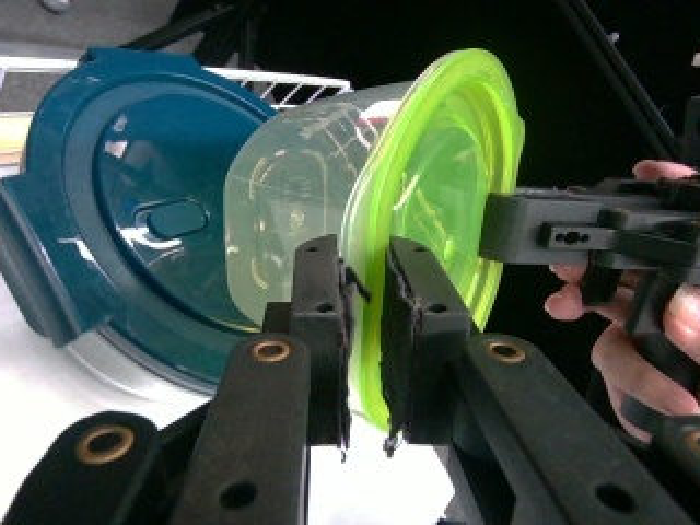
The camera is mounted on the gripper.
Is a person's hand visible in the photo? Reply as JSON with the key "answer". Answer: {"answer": "yes"}
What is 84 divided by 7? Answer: 12
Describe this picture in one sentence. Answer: Black gripper jaws hold the bright yellow-green rim of a clear plastic container next to a container with a dark blue lid, while a hand grips a black device on the right.
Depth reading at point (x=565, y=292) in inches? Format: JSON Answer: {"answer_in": 8.5}
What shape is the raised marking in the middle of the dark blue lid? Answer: A rounded oval
